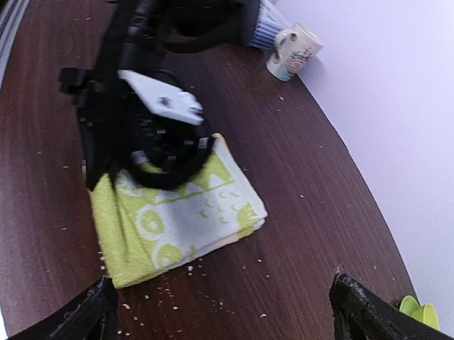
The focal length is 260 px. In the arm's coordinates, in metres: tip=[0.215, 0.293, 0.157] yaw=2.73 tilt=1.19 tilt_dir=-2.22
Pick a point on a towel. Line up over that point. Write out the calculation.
Towel: at (153, 230)
Going straight down, the gripper lands at: (143, 314)
Offset right in the image ≈ -0.005 m (measured in the arm's xy plane; from this camera angle, the point appears right of the landing spot)
Offset up in the image ≈ 0.074 m
Image right, in the arm's axes = (cos(yaw), sin(yaw)) = (cos(2.73), sin(2.73)) = (-0.916, 0.400)
Image up, in the arm's axes = (-sin(yaw), cos(yaw)) = (-0.400, -0.916)
Move = offset right × image right + offset up × image up = -0.005 × (-0.916, 0.400) + 0.074 × (-0.400, -0.916) = (-0.025, -0.070) m
Target = tip + move = (0.215, 0.293) + (-0.025, -0.070) = (0.190, 0.223) m
Distance to move = √((-0.025)² + (-0.070)²) = 0.074 m
Lined up before moving (within 0.02 m)? 0.074 ≥ 0.02, so no
